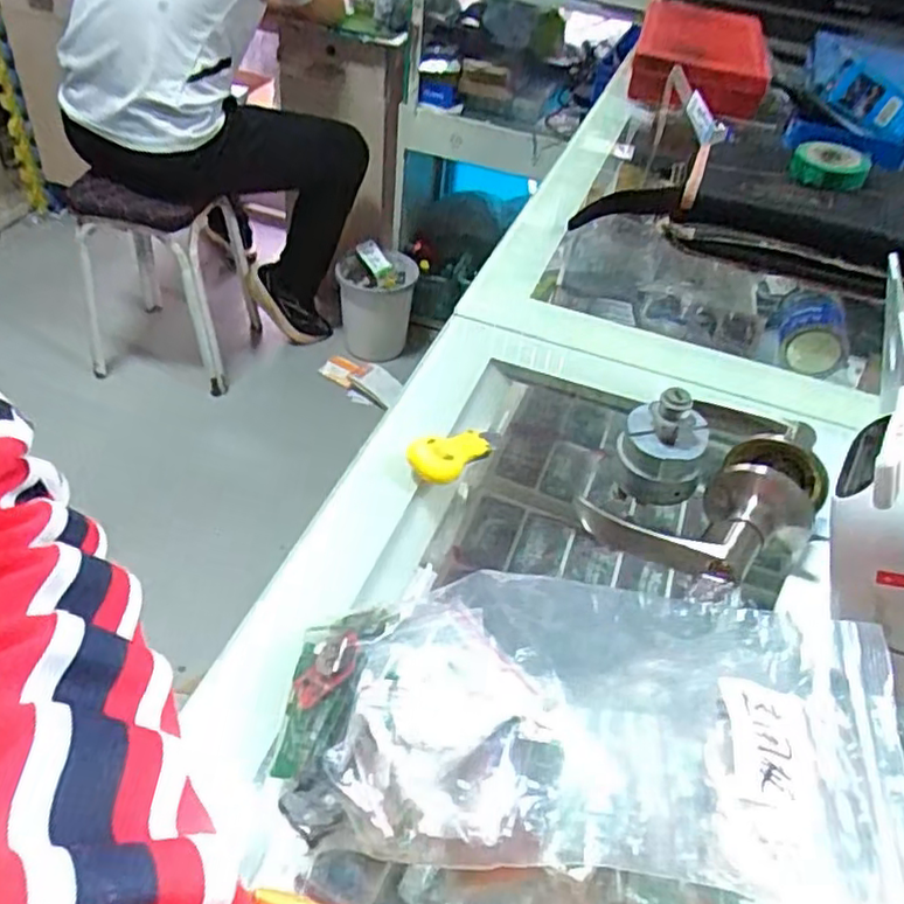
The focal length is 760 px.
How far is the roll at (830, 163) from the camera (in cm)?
76.6
